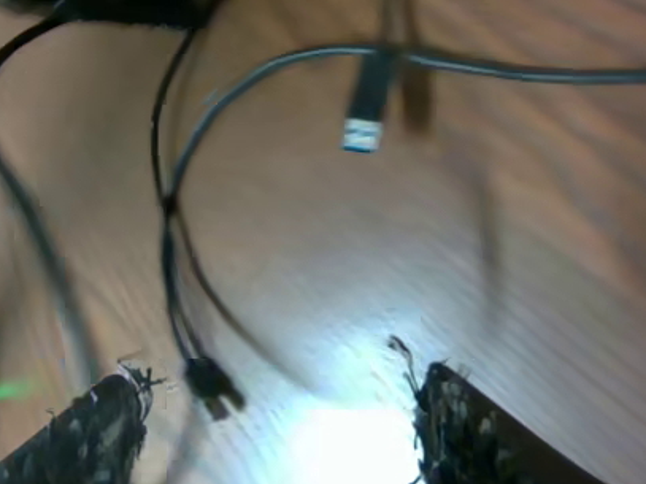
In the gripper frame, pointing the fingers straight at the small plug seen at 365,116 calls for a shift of 1.7 in to the right and 1.0 in up.
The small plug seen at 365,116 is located 6.3 in from the end effector's fingertips.
